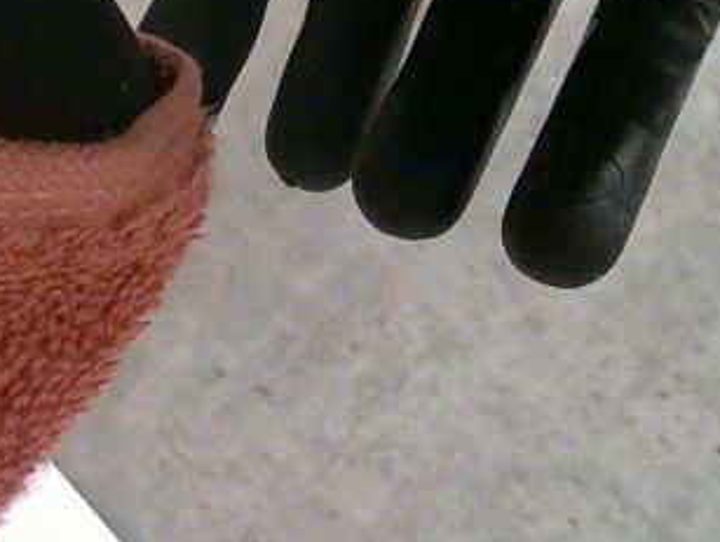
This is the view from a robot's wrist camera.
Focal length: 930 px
The camera is separated from point (242, 261) by 28.2 in.
The z-distance from the camera to point (493, 275) is 26.8 in.
The direct distance between point (242, 261) and point (12, 531) works out to 10.1 in.
In this image, the depth of point (510, 184) is roughly 26.8 in.
The image puts point (383, 507) at a depth of 27.0 in.
Going straight from point (383, 507) to point (479, 226) covers 8.6 in.
From where the picture was taken, point (564, 500) is about 26.1 in away.
